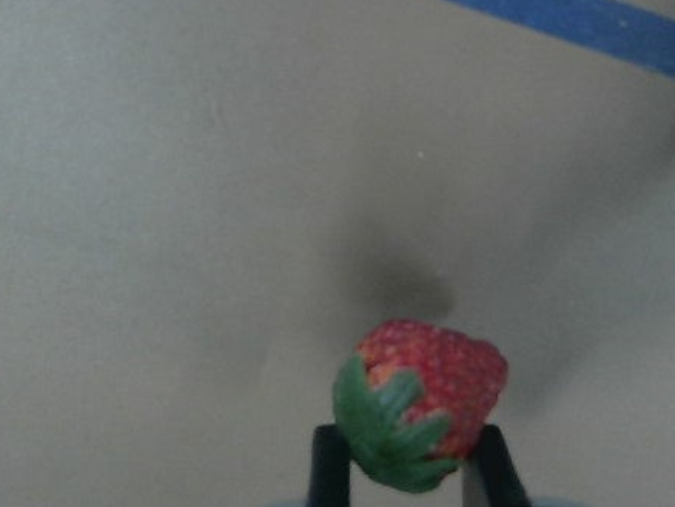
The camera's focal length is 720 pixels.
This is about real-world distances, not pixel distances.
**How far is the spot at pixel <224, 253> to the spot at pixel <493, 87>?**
6.5 cm

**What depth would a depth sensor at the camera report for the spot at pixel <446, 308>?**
16.1 cm

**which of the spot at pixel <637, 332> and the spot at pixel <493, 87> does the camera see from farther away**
the spot at pixel <637, 332>

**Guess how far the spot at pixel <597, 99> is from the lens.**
13.8 cm

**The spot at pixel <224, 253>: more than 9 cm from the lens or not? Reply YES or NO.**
YES

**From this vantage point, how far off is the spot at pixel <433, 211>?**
14.9 cm

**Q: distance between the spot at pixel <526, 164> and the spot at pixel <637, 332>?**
5.2 cm

